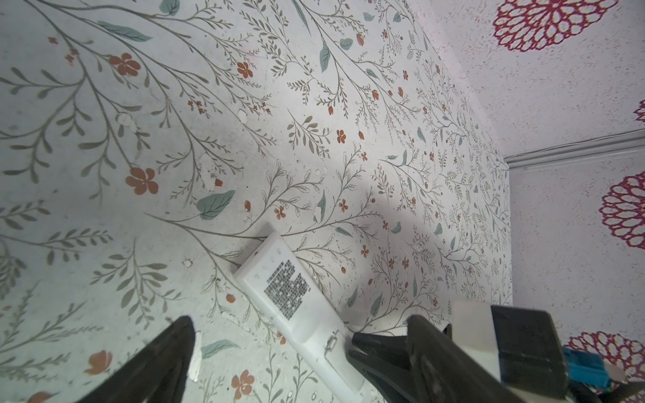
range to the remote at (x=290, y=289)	0.191 m
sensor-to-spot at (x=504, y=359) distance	0.135 m
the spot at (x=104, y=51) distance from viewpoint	0.149 m
